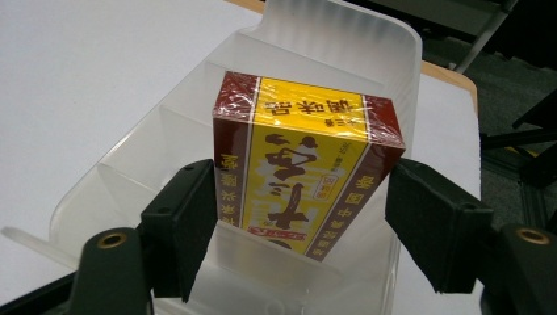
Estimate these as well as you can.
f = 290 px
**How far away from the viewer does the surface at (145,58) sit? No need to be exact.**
11 in

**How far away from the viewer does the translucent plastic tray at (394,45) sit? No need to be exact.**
9 in

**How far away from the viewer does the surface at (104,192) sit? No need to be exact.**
6 in

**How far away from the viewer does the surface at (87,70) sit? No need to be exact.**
10 in

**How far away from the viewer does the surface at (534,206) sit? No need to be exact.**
44 in

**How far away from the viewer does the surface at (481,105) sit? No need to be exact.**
59 in

